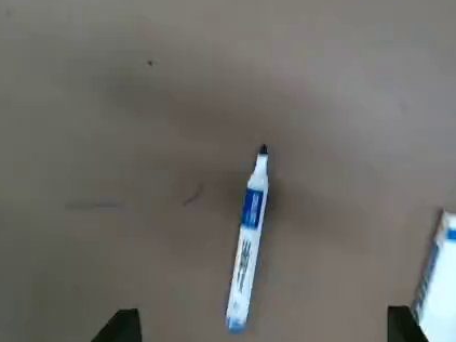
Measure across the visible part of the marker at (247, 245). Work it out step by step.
Physical size ≈ 14.3 cm
Edge pixels: (235, 332), (263, 145)
Size in the image = √((263 − 235)² + (332 − 145)²) = 189 px
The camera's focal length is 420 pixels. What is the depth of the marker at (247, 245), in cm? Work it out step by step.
Distance from the camera = focal length × physical size / size in the image = 420 × 14.3 / 189 = 31.8 cm
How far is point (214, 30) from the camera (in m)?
0.29
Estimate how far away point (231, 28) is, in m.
0.28
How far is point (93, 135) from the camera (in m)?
0.30
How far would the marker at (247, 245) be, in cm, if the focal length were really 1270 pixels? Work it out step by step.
Distance from the camera = focal length × physical size / size in the image = 1270 × 14.3 / 189 = 96.1 cm
